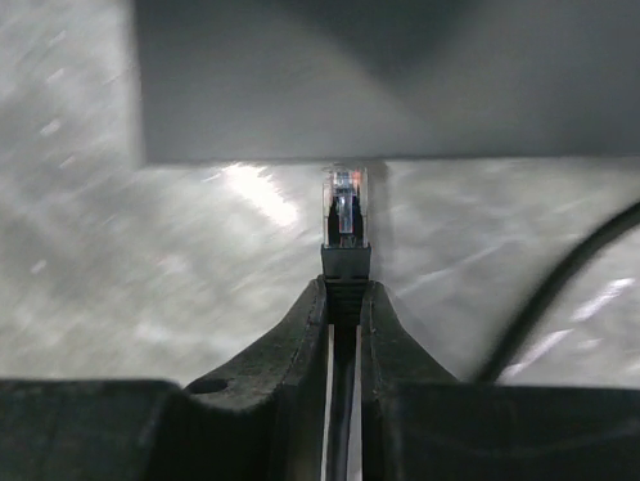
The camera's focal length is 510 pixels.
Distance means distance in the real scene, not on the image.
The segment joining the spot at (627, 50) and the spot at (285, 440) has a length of 5.2 inches.
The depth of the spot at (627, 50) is 4.9 inches.
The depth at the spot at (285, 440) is 2.3 inches.
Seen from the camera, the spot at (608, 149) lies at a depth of 5.2 inches.
